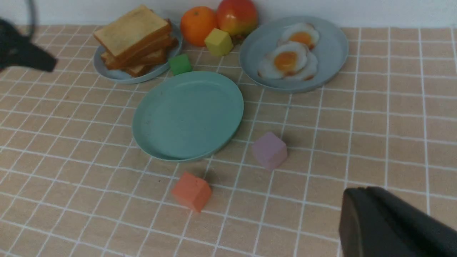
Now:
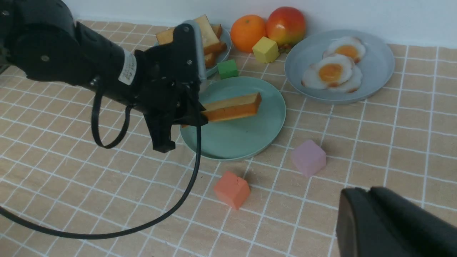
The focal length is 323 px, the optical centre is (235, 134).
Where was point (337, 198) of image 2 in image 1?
[301, 190]
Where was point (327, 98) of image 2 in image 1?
[284, 87]
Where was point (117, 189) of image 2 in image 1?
[68, 202]
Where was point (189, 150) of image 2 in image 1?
[144, 153]
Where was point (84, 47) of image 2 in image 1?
moved
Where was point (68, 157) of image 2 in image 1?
[11, 171]
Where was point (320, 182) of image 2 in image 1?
[282, 174]
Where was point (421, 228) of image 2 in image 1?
on the gripper
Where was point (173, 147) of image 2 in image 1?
moved
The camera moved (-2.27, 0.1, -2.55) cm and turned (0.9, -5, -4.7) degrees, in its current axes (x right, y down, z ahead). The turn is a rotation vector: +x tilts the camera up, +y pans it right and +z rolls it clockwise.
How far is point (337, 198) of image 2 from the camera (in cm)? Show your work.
Match in image 1: (301, 190)
Lens distortion: small
Corrected for the turn = (301, 190) rotated by (-0.9, 5, 4.7) degrees = (326, 203)
Shift in x = 326 - 337 = -11 px
Pixels from centre = 326 - 235 = 91 px
Depth = (focal length * move right - pixels from centre * move ahead) / shift = (323 * (-2.27) - 91 * (-2.55)) / (-11) = (-733.21 - (-232.05)) / (-11) = -501.16 / (-11) = 45.6 cm
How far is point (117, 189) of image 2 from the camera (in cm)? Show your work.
Match in image 1: (68, 202)
Lens distortion: small
Corrected for the turn = (68, 202) rotated by (-0.9, 5, 4.7) degrees = (97, 192)
Shift in x = 97 - 117 = -20 px
Pixels from centre = 97 - 235 = -138 px
Depth = (focal length * move right - pixels from centre * move ahead) / shift = (323 * (-2.27) - (-138) * (-2.55)) / (-20) = (-733.21 - 351.9) / (-20) = -1085.11 / (-20) = 54.3 cm
